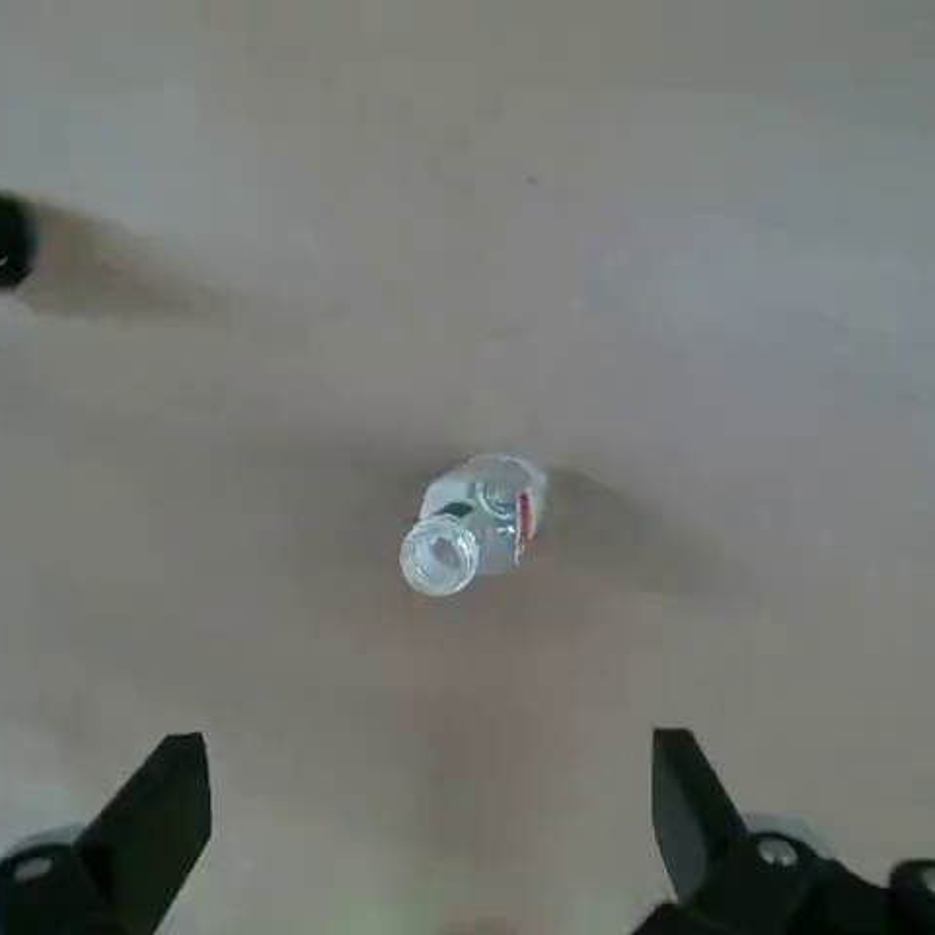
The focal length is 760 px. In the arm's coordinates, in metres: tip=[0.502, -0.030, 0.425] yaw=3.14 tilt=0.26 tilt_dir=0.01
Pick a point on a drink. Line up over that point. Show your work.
Drink: pixel (470, 524)
Spot straight below the gripper: (616, 476)
Gap right in the picture ≈ -0.063 m
Gap up in the picture ≈ -0.006 m
Picture right, in the arm's axes = (cos(yaw), sin(yaw)) = (cos(3.14), sin(3.14)) = (-1.000, 0.002)
Picture up, in the arm's axes = (-sin(yaw), cos(yaw)) = (-0.002, -1.000)
Move = gap right × picture right + gap up × picture up = -0.063 × (-1.000, 0.002) + (-0.006) × (-0.002, -1.000) = (0.063, 0.006) m
Target = tip + move = (0.502, -0.030) + (0.063, 0.006) = (0.565, -0.024) m
Distance to move = √(0.063² + 0.006²) = 0.063 m
Lined up already (within 0.02 m)? 0.063 ≥ 0.02, so no
